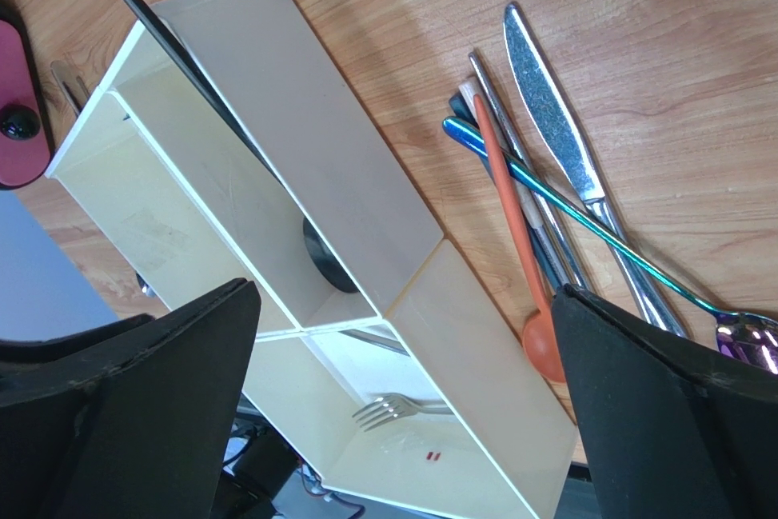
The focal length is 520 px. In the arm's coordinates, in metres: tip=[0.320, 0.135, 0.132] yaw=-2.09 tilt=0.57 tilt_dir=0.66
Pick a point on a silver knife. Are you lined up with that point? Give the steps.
Silver knife: pixel (561, 133)
Where the gripper would land: (538, 125)
Offset right in the picture ≈ 0.010 m
Offset up in the picture ≈ -0.002 m
Picture right, in the arm's axes = (cos(yaw), sin(yaw)) = (cos(-2.09), sin(-2.09)) = (-0.496, -0.868)
Picture up, in the arm's axes = (-sin(yaw), cos(yaw)) = (0.868, -0.496)
Move = offset right · picture right + offset up · picture up = 0.010 · (-0.496, -0.868) + (-0.002) · (0.868, -0.496) = (-0.007, -0.008) m
Target = tip + move = (0.320, 0.135) + (-0.007, -0.008) = (0.313, 0.127) m
Length of the move = √((-0.007)² + (-0.008)²) = 0.011 m
Lined up (within 0.02 m)? 0.011 < 0.02, so yes
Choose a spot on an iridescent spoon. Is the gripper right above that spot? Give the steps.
Iridescent spoon: pixel (757, 340)
Where the gripper would land: (538, 125)
Offset right in the picture ≈ 0.112 m
Offset up in the picture ≈ -0.071 m
Picture right, in the arm's axes = (cos(yaw), sin(yaw)) = (cos(-2.09), sin(-2.09)) = (-0.496, -0.868)
Picture up, in the arm's axes = (-sin(yaw), cos(yaw)) = (0.868, -0.496)
Move = offset right · picture right + offset up · picture up = 0.112 · (-0.496, -0.868) + (-0.071) · (0.868, -0.496) = (-0.117, -0.062) m
Target = tip + move = (0.320, 0.135) + (-0.117, -0.062) = (0.203, 0.073) m
Length of the move = √((-0.117)² + (-0.062)²) = 0.132 m
Lined up (within 0.02 m)? 0.132 ≥ 0.02, so no
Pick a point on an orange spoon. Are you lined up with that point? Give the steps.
Orange spoon: pixel (536, 336)
Where the gripper would land: (538, 125)
Offset right in the picture ≈ 0.020 m
Offset up in the picture ≈ -0.126 m
Picture right, in the arm's axes = (cos(yaw), sin(yaw)) = (cos(-2.09), sin(-2.09)) = (-0.496, -0.868)
Picture up, in the arm's axes = (-sin(yaw), cos(yaw)) = (0.868, -0.496)
Move = offset right · picture right + offset up · picture up = 0.020 · (-0.496, -0.868) + (-0.126) · (0.868, -0.496) = (-0.119, 0.045) m
Target = tip + move = (0.320, 0.135) + (-0.119, 0.045) = (0.201, 0.180) m
Length of the move = √((-0.119)² + 0.045²) = 0.127 m
Lined up (within 0.02 m)? 0.127 ≥ 0.02, so no
